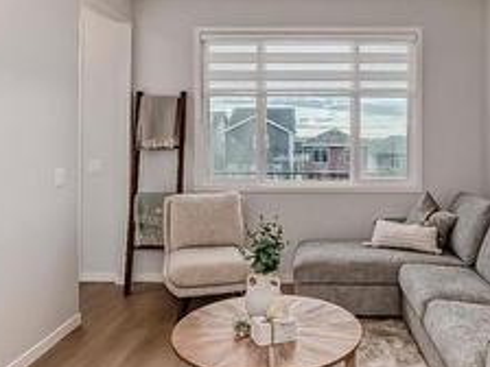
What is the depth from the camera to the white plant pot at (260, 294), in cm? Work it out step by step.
Edges: (261, 273), (261, 316)
Actual size parallel to the image plane ≈ 19.8 cm
Size in pixels = 316 − 273 = 43 px
Focal length ≈ 520 px
Depth = focal length × actual size / size in pixels = 520 × 19.8 / 43 = 239.4 cm
